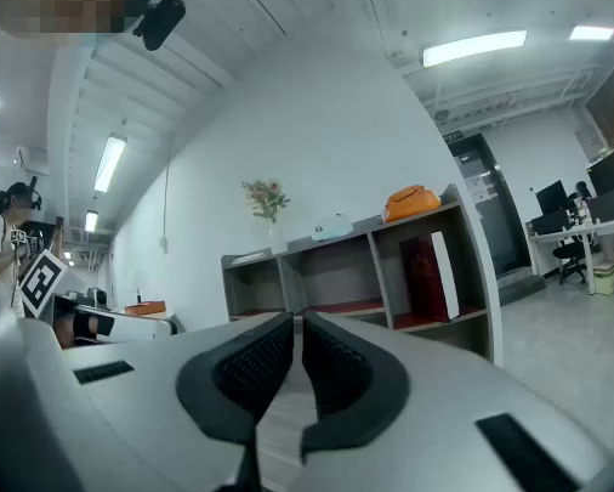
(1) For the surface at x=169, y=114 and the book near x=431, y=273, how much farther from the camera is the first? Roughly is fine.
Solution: about 92 centimeters
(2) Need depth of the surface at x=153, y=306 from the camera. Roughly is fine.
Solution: about 116 centimeters
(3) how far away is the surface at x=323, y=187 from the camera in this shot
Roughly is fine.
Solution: about 71 centimeters
